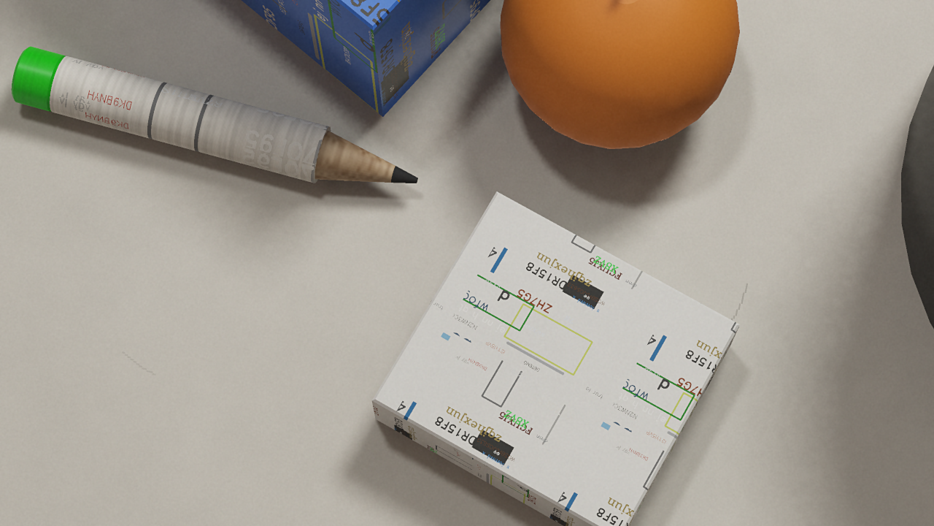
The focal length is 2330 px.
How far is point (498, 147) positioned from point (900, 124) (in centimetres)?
13.2

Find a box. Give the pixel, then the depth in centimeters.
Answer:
(553, 369), 70.9 centimeters

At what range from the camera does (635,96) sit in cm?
70.3

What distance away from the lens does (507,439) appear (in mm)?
703

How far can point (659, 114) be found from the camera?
0.710 metres

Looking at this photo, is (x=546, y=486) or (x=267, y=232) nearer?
(x=546, y=486)

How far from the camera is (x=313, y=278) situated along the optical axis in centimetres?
74.7

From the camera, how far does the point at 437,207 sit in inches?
29.65

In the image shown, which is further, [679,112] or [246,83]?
[246,83]

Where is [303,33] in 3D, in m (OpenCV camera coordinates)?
(-0.052, -0.074, 0.748)

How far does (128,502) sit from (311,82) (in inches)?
5.89

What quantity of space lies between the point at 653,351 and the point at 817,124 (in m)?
0.105

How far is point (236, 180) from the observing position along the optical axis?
2.479 feet

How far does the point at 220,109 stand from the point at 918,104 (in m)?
0.225

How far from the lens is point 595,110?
708 mm

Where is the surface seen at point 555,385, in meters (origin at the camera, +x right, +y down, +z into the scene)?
(0.027, 0.037, 0.707)

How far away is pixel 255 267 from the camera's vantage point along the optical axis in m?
0.748
